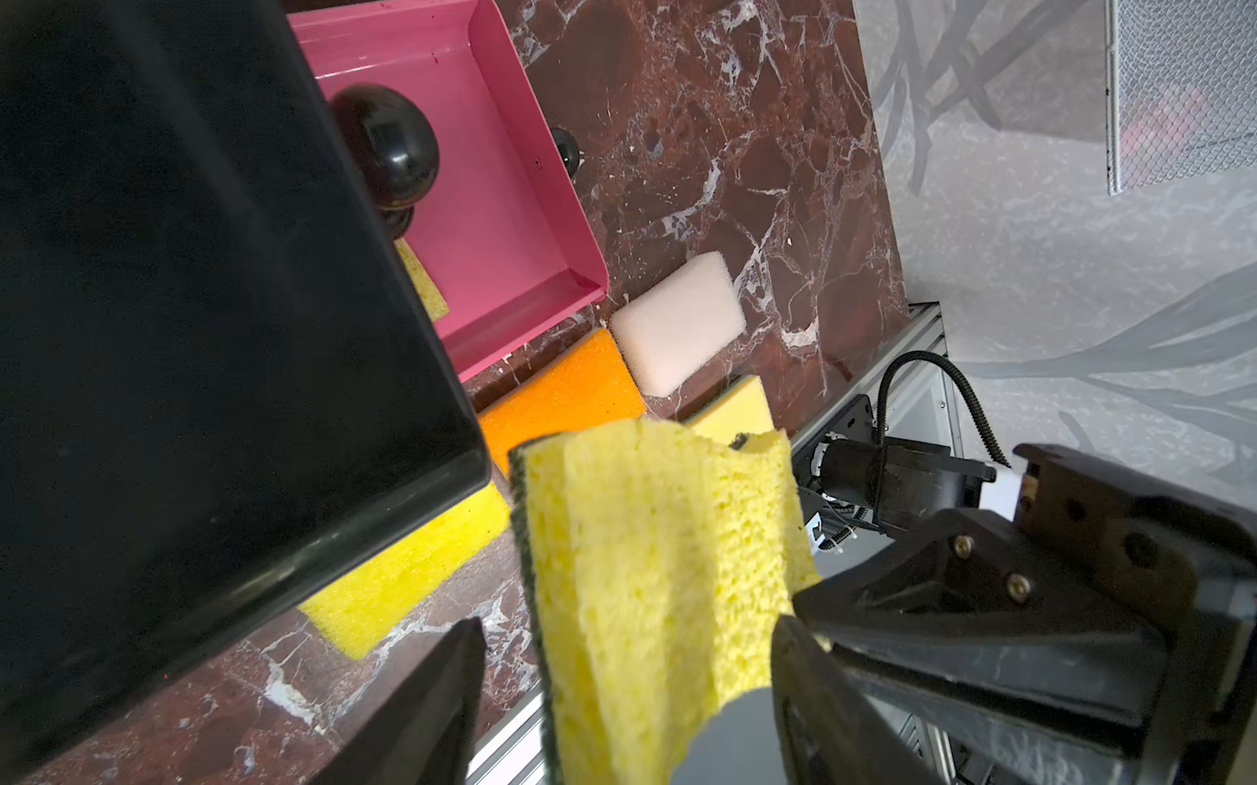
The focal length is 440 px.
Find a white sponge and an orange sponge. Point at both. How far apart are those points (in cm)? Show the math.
White sponge: pixel (683, 322), depth ~ 35.3 cm
Orange sponge: pixel (582, 394), depth ~ 31.7 cm
Gap in the image plane ~ 9.3 cm
Depth gap = 35.3 - 31.7 = 3.6 cm
Distance = sqrt(gap in the image plane**2 + depth gap**2) = sqrt(9.3**2 + 3.6**2) = 10.0 cm
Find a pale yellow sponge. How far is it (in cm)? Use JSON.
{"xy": [660, 535], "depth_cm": 9.2}
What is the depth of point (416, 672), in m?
0.077
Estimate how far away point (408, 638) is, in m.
0.284
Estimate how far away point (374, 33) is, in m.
0.225
